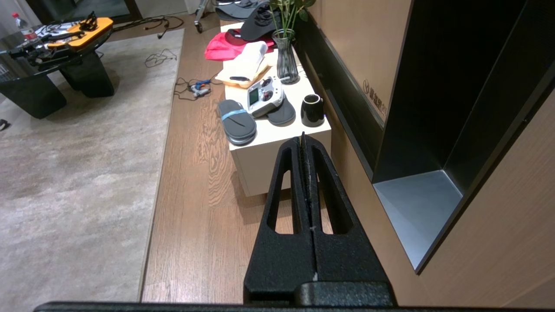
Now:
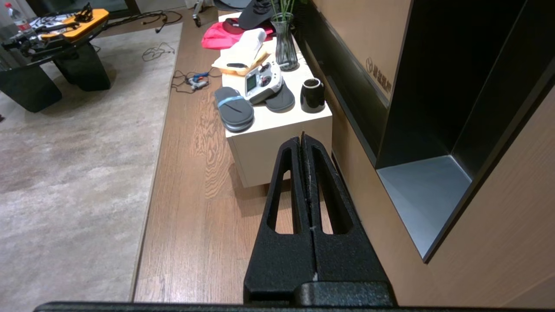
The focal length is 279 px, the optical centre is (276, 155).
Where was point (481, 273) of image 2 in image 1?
[465, 287]
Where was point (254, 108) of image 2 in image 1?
[256, 122]
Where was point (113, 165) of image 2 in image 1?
[118, 172]
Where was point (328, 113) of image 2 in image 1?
[328, 127]
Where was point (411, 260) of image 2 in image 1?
[404, 270]
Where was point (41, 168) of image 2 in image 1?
[48, 175]
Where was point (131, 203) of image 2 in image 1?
[136, 210]
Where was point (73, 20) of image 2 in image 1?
[78, 28]
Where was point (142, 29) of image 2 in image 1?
[145, 34]
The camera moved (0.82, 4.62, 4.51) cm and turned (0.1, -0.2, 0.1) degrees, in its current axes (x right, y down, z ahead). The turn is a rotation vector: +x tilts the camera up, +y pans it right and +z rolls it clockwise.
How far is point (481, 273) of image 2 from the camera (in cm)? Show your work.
Match in image 1: (465, 287)
Lens distortion: too large to triangulate
Estimated depth ~ 45.9 cm
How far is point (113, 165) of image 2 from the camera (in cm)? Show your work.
Match in image 1: (118, 172)
Lens distortion: small
With the camera's turn undone = (118, 172) rotated by (-0.1, 0.2, -0.1) degrees = (119, 173)
Shift in y = 173 - 165 = 8 px, too small to triangulate
Estimated depth ~ 150.6 cm
